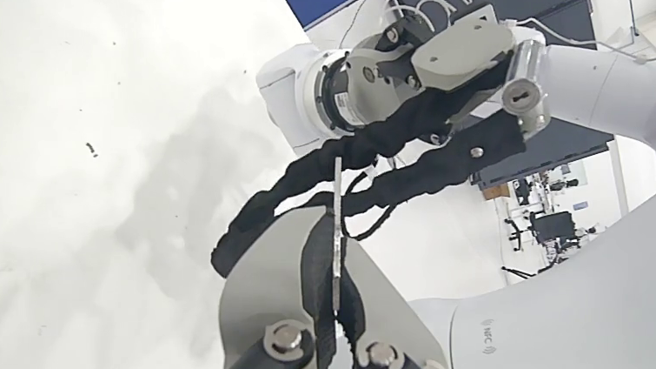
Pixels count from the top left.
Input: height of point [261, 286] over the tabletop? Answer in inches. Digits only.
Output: 8.6
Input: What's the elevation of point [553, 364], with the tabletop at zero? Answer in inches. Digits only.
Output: 9.9
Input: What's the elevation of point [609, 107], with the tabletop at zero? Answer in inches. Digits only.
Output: 15.1
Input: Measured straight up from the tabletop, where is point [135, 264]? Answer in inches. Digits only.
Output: 0.0
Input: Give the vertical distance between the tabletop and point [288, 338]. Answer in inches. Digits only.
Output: 9.1
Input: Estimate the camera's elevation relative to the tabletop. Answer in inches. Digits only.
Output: 11.3
